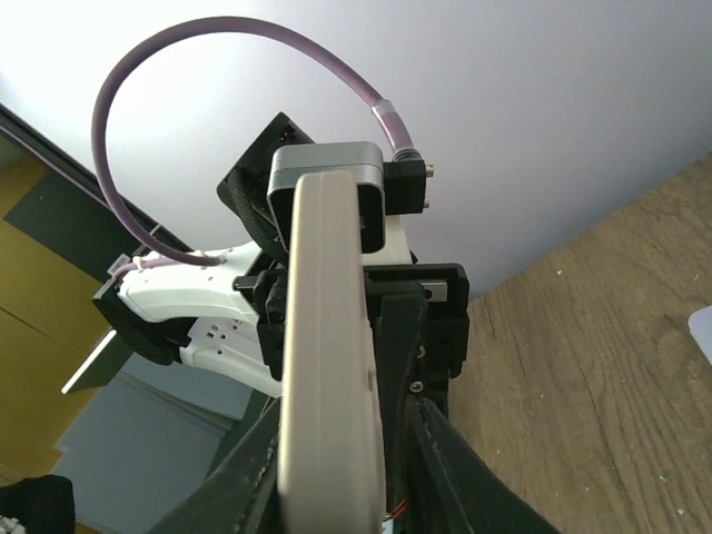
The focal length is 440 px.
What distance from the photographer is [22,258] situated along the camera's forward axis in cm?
321.7

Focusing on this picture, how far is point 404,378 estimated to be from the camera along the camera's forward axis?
0.508 feet

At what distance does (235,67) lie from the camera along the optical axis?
607 mm

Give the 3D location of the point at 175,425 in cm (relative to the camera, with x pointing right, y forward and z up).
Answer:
(-138.8, 334.9, -123.2)

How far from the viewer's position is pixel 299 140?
0.247 m

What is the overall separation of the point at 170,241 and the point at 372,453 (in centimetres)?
81.8

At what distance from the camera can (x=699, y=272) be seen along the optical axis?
43.9 centimetres

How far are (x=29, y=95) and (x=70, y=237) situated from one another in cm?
30.2

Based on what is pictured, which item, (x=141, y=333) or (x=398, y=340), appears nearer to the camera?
(x=398, y=340)

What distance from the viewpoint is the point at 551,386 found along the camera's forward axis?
48.6 centimetres

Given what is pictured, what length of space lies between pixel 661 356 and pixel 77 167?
34.51 inches

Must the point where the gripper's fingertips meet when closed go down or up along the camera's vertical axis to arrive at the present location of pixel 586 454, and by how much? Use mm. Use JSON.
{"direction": "down", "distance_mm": 143}

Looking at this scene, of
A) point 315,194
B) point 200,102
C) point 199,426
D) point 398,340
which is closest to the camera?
point 315,194

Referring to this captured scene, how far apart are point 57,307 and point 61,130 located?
312.5 cm

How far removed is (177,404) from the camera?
3.427 metres

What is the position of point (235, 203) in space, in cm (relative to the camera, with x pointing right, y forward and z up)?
(-7.0, 25.5, 3.8)

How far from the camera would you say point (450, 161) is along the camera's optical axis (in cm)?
65.0

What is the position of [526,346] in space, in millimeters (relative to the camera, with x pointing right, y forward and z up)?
(222, 555, -102)

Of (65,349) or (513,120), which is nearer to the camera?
(513,120)

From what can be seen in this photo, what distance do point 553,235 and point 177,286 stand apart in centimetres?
57.2

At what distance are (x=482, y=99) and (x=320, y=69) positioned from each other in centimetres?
22.6

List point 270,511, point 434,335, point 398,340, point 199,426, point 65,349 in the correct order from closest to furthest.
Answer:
1. point 270,511
2. point 398,340
3. point 434,335
4. point 65,349
5. point 199,426

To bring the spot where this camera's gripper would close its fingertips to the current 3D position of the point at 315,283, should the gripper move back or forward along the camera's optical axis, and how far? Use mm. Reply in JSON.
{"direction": "back", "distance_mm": 17}

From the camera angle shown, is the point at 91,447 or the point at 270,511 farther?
the point at 91,447

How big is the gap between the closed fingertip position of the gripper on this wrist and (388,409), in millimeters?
54

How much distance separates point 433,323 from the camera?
8.02 inches

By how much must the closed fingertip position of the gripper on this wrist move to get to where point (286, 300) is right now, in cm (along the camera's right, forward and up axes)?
(-3.1, 9.3, 2.0)
